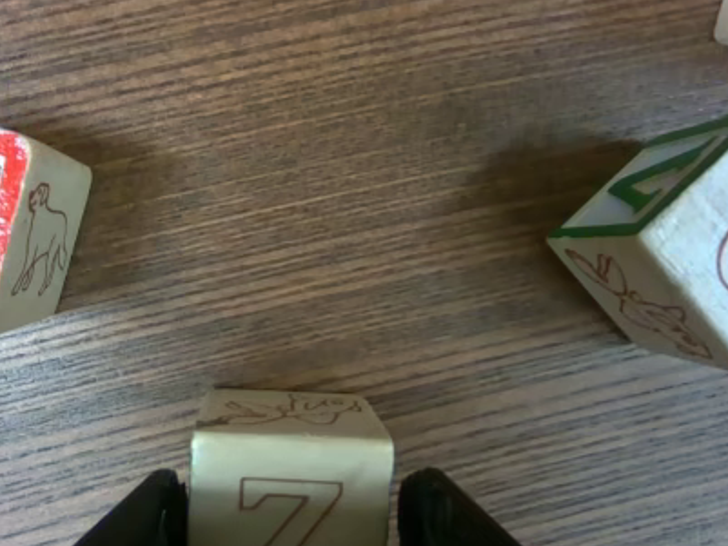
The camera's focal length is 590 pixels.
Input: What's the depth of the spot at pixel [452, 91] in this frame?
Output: ~11.9 centimeters.
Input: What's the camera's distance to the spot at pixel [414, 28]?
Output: ~11.7 centimeters.
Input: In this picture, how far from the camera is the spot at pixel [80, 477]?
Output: ~11.0 centimeters.
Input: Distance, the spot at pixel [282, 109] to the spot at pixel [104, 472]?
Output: ~7.9 centimeters.
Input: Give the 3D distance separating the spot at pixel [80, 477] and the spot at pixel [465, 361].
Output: ~8.0 centimeters.
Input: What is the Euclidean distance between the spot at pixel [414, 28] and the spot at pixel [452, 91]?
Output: ~1.4 centimeters.
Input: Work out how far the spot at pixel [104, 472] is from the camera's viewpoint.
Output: ~11.1 centimeters.
